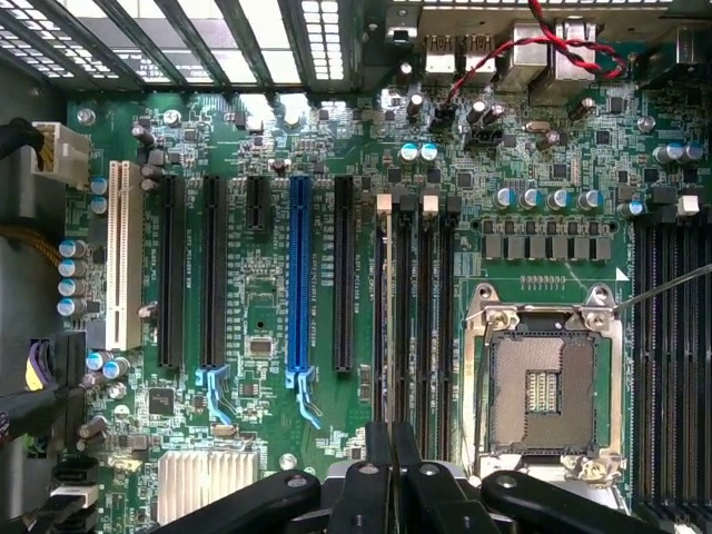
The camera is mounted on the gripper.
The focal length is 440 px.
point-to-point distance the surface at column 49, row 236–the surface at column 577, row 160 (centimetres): 25.5
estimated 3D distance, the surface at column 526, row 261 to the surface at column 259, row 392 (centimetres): 14.2
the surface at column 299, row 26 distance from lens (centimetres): 15.6
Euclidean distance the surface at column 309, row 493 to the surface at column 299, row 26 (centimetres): 15.0
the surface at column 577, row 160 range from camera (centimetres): 21.0
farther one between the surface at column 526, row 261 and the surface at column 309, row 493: surface at column 526, row 261
